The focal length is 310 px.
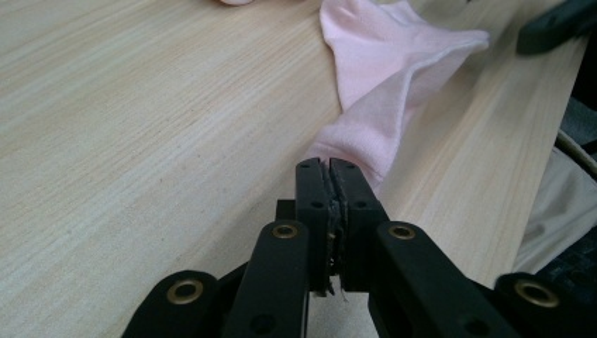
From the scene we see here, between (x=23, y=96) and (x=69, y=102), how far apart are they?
1.7 centimetres

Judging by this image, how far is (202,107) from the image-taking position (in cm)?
13.7

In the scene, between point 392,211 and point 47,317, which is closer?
point 47,317

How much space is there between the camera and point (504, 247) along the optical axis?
0.13 meters

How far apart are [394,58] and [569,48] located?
159 millimetres

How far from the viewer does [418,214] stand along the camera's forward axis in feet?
0.43

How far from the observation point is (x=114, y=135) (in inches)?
4.82

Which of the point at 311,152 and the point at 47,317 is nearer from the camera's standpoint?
the point at 47,317

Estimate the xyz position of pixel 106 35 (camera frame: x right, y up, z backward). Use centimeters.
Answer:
(-9.3, 6.5, -14.7)

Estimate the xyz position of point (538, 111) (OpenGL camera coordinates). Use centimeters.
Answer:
(14.5, 3.4, -18.1)

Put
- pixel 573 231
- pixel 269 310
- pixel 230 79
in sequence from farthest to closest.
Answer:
1. pixel 573 231
2. pixel 230 79
3. pixel 269 310

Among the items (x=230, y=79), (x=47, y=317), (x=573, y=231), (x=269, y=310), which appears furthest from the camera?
(x=573, y=231)

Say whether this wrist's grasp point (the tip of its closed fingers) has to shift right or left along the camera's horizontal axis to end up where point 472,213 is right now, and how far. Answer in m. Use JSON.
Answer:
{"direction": "right", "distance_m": 0.068}

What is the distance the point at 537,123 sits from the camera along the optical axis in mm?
176

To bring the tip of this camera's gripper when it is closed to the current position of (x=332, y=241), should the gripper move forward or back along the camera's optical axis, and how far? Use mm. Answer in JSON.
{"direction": "back", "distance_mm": 32}

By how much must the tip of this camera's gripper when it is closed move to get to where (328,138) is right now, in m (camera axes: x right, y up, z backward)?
(0.002, 0.018, -0.009)

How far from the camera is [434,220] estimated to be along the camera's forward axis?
131mm

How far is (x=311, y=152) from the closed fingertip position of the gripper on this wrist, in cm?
1.9

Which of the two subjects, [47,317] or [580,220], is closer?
[47,317]

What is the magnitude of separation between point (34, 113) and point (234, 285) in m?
0.12

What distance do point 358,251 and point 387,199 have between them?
5.7cm

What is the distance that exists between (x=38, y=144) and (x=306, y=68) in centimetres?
12.1

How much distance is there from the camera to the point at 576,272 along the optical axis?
0.18 meters

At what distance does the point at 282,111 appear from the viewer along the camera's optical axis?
0.473ft

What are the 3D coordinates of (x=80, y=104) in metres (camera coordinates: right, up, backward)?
(-0.090, 0.027, -0.126)

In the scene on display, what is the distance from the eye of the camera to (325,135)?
0.12 metres

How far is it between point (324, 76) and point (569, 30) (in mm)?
116
